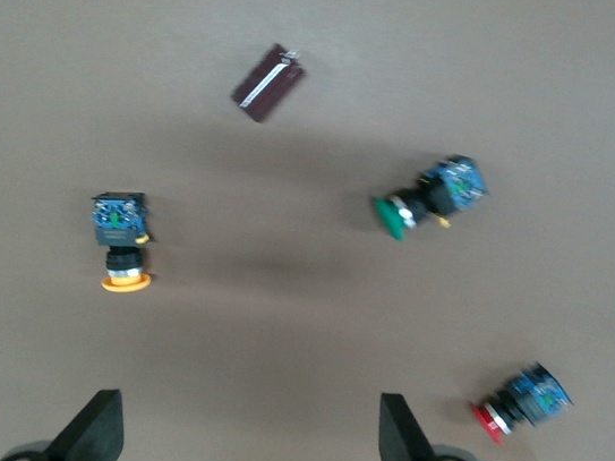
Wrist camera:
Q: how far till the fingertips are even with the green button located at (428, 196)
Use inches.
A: Approximately 7.1 inches.
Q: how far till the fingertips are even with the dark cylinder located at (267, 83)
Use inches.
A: Approximately 6.6 inches.
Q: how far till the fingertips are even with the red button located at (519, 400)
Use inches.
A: Approximately 8.6 inches.
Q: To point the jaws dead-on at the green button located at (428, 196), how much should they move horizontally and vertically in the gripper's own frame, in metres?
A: It's 0.124 metres to the right and 0.075 metres up.
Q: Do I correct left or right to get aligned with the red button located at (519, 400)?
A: Right for the red button located at (519, 400).
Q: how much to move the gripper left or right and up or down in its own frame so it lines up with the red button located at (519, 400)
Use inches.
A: The alignment correction needed for the red button located at (519, 400) in the end effector's frame is 8.9 inches to the right and 4.3 inches down.
